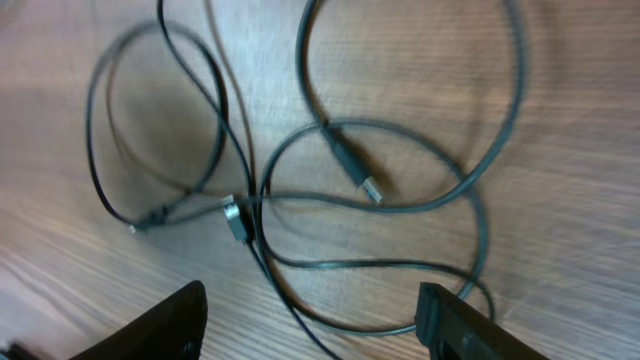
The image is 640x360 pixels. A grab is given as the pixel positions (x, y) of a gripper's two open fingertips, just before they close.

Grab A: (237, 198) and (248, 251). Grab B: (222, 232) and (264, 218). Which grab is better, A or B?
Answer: B

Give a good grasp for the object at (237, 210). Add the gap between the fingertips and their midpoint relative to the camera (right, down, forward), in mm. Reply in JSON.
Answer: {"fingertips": [[225, 234], [261, 215]], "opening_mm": 37, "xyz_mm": [-51, 32, 223]}

